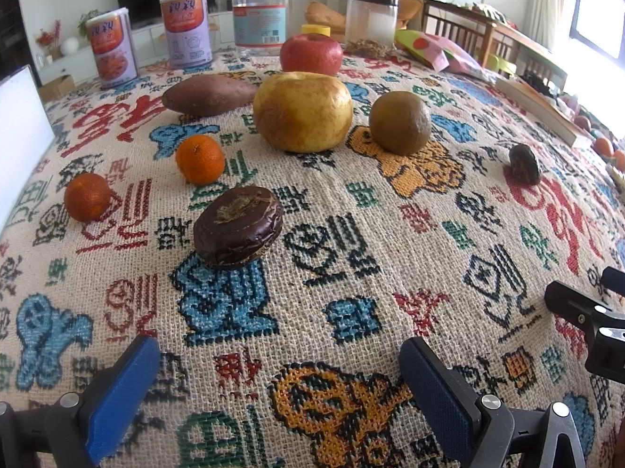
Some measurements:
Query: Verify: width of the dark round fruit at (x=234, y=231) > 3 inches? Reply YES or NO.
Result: NO
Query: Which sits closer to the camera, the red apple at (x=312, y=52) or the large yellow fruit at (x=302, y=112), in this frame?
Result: That's the large yellow fruit.
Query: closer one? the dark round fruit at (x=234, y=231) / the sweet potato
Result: The dark round fruit is closer.
